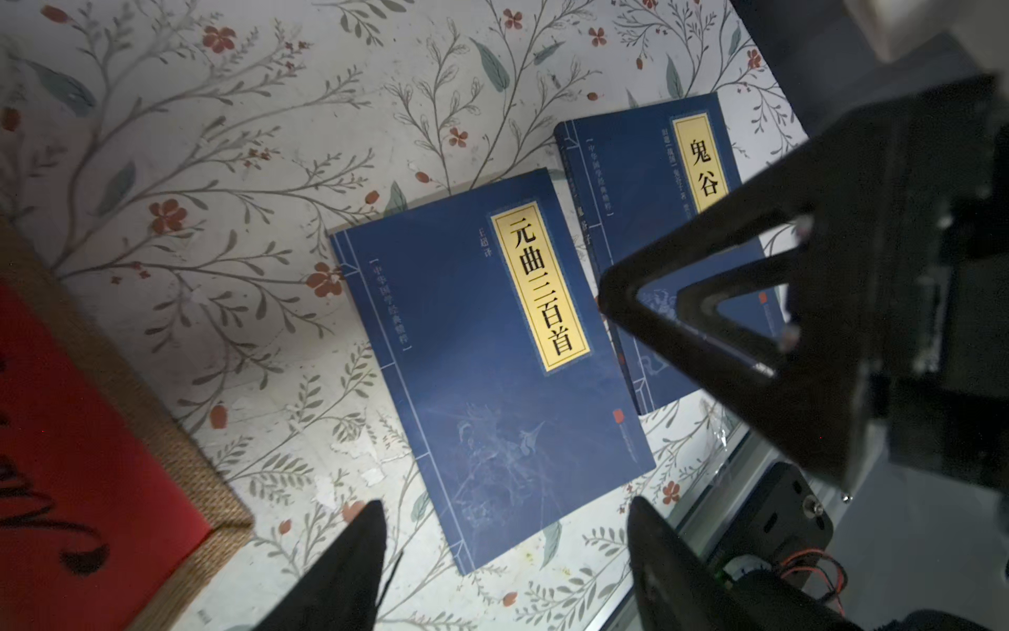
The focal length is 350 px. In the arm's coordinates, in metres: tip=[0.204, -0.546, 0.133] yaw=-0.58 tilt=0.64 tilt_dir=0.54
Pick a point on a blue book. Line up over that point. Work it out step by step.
Blue book: pixel (467, 283)
Where the gripper would land: (445, 434)
Offset right in the image ≈ 0.012 m
Offset up in the image ≈ 0.077 m
Image right, in the arm's axes = (cos(yaw), sin(yaw)) = (cos(-0.58), sin(-0.58)) = (0.836, -0.548)
Image up, in the arm's axes = (-sin(yaw), cos(yaw)) = (0.548, 0.836)
Move = offset right * image right + offset up * image up = 0.012 * (0.836, -0.548) + 0.077 * (0.548, 0.836) = (0.052, 0.058) m
New position = tip + move = (0.204, -0.546) + (0.052, 0.058) = (0.256, -0.488) m
Length of the move = sqrt(0.052^2 + 0.058^2) = 0.078 m
Lined up before the move (within 0.02 m)? 0.078 >= 0.02, so no
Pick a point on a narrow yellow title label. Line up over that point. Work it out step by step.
Narrow yellow title label: pixel (520, 229)
Where the gripper would land: (445, 434)
Offset right in the image ≈ 0.043 m
Offset up in the image ≈ 0.108 m
Image right, in the arm's axes = (cos(yaw), sin(yaw)) = (cos(-0.58), sin(-0.58)) = (0.836, -0.548)
Image up, in the arm's axes = (-sin(yaw), cos(yaw)) = (0.548, 0.836)
Move = offset right * image right + offset up * image up = 0.043 * (0.836, -0.548) + 0.108 * (0.548, 0.836) = (0.095, 0.067) m
New position = tip + move = (0.204, -0.546) + (0.095, 0.067) = (0.299, -0.479) m
Length of the move = sqrt(0.095^2 + 0.067^2) = 0.116 m
Lined up before the move (within 0.02 m)? 0.116 >= 0.02, so no
